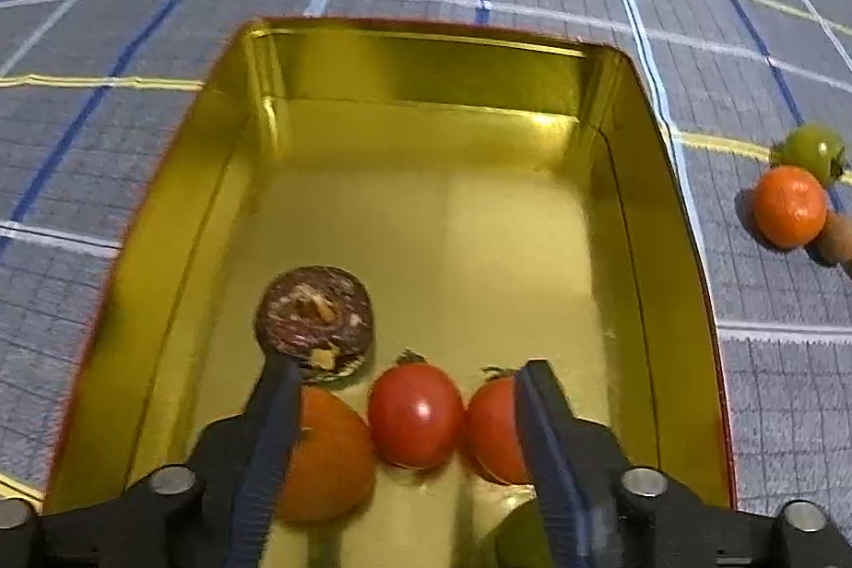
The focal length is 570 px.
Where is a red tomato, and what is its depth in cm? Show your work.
Pixel: (414, 408)
Edge pixels: (368, 404), (462, 423)
Apparent size = √((462 − 368)² + (423 − 404)²) = 96 px
Actual size ≈ 2.7 cm
Depth = focal length × actual size ÷ apparent size = 570 × 2.7 ÷ 96 = 16.0 cm
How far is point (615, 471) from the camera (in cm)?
7.8
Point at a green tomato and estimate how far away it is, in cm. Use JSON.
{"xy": [814, 147], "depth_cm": 23.0}
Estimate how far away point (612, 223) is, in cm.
23.0
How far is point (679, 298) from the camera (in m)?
0.168
